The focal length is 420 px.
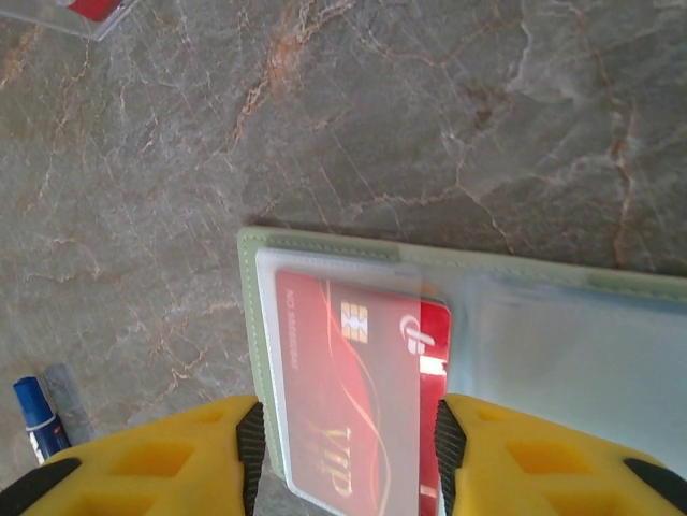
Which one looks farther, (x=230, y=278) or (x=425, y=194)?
(x=230, y=278)

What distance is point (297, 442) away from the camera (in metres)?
0.143

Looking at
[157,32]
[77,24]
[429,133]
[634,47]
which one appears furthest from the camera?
[77,24]

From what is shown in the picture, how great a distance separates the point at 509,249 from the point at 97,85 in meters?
0.165

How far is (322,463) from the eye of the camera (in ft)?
0.471

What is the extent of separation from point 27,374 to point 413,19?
1.241 ft

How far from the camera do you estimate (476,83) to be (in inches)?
3.52

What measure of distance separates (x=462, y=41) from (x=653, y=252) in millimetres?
57

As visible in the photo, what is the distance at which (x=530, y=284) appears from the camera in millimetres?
95

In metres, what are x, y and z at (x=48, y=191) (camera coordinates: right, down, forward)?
(-0.153, -0.032, 0.212)

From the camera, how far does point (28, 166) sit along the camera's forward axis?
0.216 metres

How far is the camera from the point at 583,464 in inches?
2.48

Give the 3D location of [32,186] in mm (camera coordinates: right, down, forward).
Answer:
(-167, -36, 221)

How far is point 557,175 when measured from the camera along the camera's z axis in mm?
86

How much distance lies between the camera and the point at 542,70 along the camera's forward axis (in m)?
0.082

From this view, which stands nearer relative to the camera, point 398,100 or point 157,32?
point 398,100
